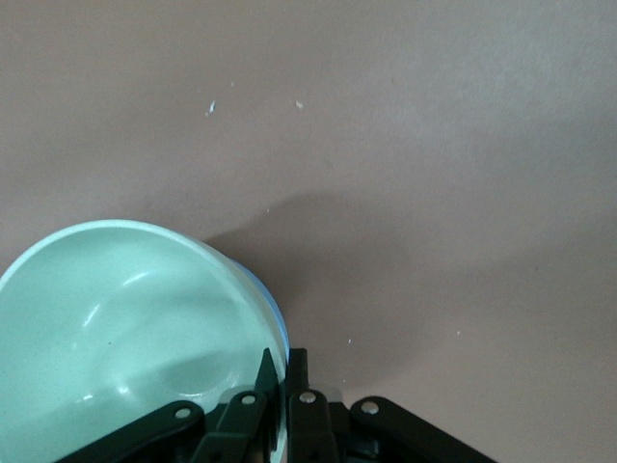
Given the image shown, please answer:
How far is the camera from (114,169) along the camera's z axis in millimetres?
244

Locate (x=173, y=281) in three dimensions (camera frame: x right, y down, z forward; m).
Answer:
(-0.068, 0.024, 0.183)

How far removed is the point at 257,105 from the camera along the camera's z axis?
0.739 ft

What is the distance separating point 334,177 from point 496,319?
12.7 centimetres

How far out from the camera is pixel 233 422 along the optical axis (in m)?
0.10

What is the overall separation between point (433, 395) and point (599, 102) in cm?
18.8

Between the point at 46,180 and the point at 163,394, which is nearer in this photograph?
the point at 163,394

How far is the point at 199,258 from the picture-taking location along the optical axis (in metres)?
0.18

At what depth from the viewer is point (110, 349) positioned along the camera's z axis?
0.18 metres

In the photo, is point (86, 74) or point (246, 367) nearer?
point (246, 367)

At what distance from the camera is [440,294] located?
22.1 centimetres

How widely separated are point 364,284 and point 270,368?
0.334 ft

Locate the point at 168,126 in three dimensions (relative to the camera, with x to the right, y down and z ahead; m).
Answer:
(-0.090, -0.067, 0.235)

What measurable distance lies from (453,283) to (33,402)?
0.21 meters

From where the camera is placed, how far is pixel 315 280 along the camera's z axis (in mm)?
231

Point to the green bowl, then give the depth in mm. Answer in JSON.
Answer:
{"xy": [116, 319], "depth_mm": 181}

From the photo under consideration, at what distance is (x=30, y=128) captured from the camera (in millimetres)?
250

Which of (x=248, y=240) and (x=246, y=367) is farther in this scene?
(x=248, y=240)
